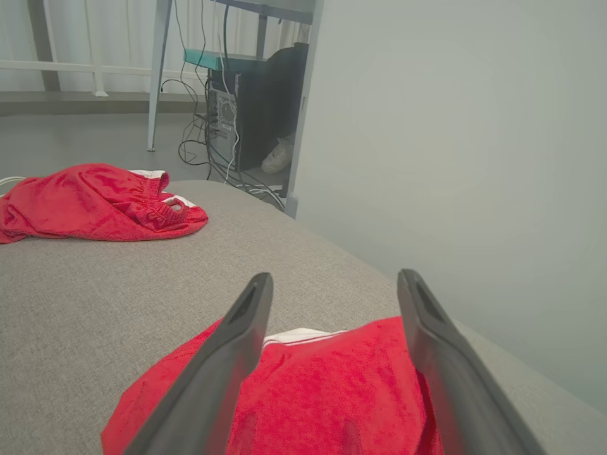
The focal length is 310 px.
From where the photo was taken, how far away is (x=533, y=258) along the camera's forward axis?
1.699 feet

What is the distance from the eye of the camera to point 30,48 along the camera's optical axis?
1.356 m

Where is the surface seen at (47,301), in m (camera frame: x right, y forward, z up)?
(-0.241, 0.307, -0.069)

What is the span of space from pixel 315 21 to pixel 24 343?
739mm

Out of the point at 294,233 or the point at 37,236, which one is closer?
the point at 37,236

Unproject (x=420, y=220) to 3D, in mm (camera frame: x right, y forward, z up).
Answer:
(252, 651, 16)

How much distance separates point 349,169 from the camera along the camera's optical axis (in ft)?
2.450

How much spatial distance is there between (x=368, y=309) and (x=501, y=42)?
18.81 inches

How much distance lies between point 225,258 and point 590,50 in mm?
592

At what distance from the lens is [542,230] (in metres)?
0.500

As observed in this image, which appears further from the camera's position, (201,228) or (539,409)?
(201,228)

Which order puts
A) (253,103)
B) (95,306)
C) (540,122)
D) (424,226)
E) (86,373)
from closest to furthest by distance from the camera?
(86,373)
(95,306)
(540,122)
(424,226)
(253,103)

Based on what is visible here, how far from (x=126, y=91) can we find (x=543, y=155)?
1.892 meters

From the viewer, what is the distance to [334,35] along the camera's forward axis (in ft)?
2.211

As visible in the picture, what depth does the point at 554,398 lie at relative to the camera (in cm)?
31.5

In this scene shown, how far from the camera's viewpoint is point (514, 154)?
0.500 meters

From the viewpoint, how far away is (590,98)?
0.415m

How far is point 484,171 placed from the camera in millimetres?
541

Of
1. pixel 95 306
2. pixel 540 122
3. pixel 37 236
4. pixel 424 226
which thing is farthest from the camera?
pixel 424 226

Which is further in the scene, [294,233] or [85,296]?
[294,233]

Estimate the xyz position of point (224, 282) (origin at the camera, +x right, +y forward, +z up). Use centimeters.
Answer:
(-9.0, 36.5, -6.2)

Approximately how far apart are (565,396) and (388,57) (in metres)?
0.617

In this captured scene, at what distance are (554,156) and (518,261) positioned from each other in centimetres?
19.4
